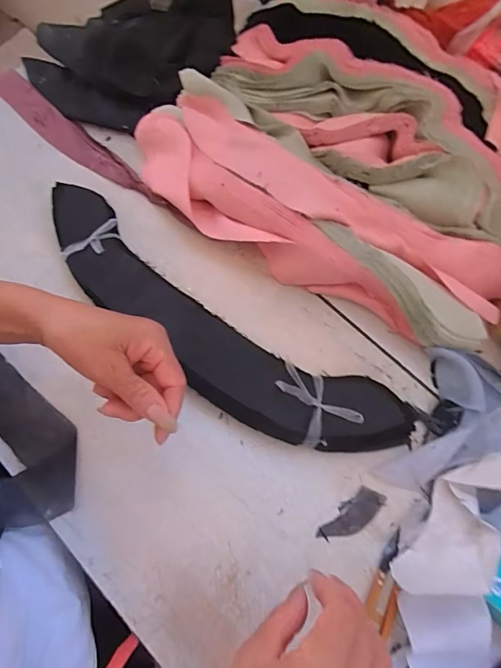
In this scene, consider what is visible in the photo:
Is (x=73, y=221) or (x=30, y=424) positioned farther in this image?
(x=73, y=221)

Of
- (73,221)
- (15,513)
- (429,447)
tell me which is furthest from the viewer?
(73,221)

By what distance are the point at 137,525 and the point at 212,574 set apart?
7.6cm

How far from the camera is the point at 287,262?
17.31 inches

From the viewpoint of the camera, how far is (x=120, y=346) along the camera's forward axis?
0.282m

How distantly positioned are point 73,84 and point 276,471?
49.6 centimetres

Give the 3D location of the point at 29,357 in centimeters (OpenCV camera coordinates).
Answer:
(-22.1, 2.4, 40.4)

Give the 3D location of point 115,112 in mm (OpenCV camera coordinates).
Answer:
(-165, -267, 504)

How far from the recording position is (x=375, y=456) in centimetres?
40.5

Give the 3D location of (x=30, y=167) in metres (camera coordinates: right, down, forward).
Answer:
(-0.262, -0.196, 0.483)

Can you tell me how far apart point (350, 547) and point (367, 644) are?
0.134m

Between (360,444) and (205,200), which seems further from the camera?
(205,200)

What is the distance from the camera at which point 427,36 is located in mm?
504

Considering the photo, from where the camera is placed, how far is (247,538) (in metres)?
0.366

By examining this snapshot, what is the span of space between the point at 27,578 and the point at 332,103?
0.556 m

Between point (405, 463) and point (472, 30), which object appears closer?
point (405, 463)

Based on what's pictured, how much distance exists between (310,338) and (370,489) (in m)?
0.154

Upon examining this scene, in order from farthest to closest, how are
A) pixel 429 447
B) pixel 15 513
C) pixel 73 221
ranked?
pixel 73 221 → pixel 429 447 → pixel 15 513

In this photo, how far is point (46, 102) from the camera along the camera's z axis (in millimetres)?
511

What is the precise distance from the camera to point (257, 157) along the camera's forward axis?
1.437ft

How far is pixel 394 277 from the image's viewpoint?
416mm

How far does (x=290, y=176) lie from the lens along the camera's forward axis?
427 mm

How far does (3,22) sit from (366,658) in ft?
5.159
